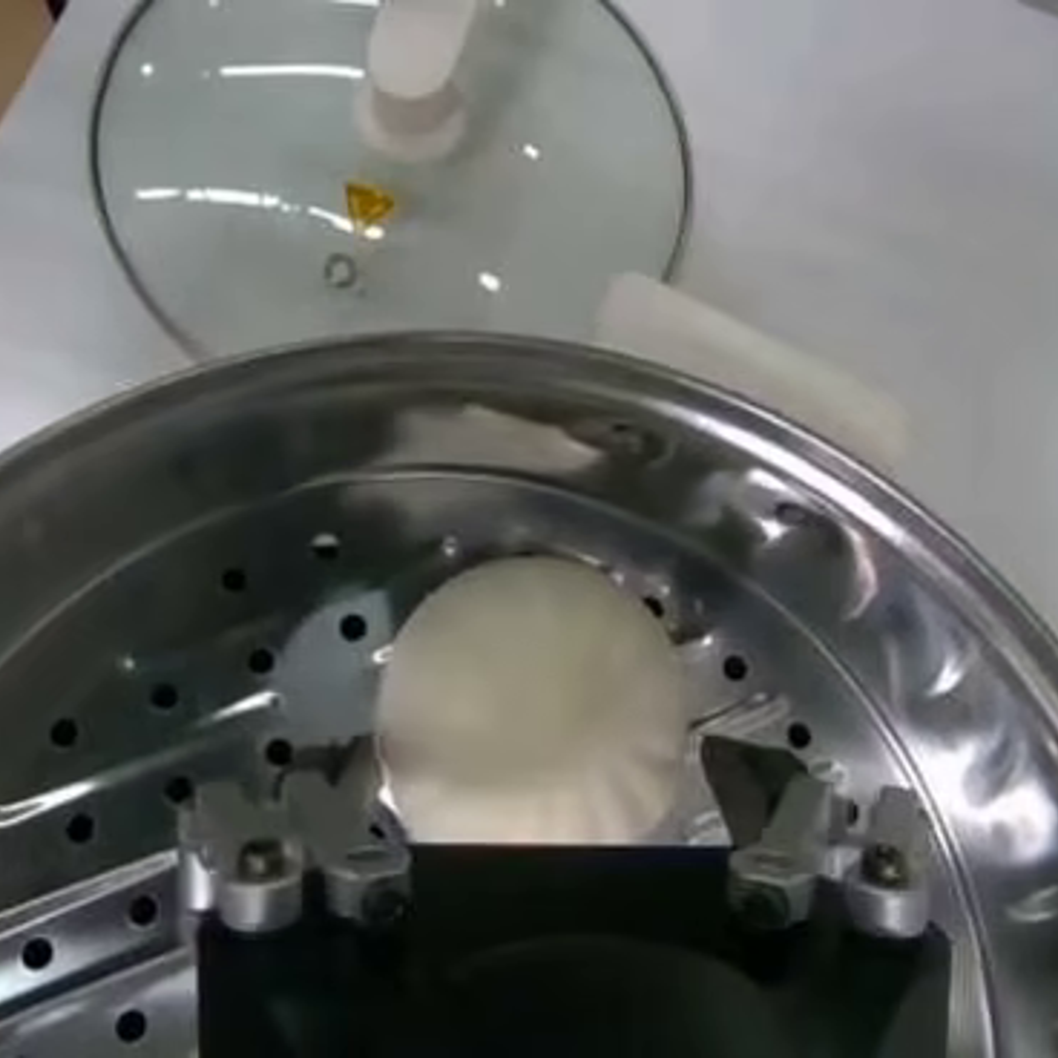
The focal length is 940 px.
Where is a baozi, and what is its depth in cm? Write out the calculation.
Pixel: (521, 697)
Edge pixels: (378, 700), (694, 700)
Apparent size = 694 - 378 = 316 px
True size ≈ 7.3 cm
Distance from the camera = focal length * true size / apparent size = 940 * 7.3 / 316 = 21.7 cm
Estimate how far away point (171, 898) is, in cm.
22.2
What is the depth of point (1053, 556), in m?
0.45
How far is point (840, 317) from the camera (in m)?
0.47
